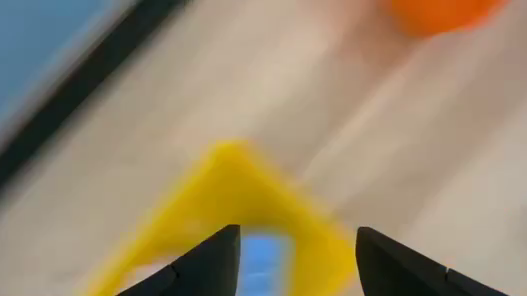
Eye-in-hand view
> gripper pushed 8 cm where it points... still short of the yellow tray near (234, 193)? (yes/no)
Yes.
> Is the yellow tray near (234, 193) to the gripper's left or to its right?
left
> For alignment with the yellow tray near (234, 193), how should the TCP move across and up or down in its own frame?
3.5 cm to the left, 3.4 cm down.
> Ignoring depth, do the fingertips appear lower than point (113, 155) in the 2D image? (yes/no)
Yes.
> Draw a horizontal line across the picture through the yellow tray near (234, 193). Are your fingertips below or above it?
Below.
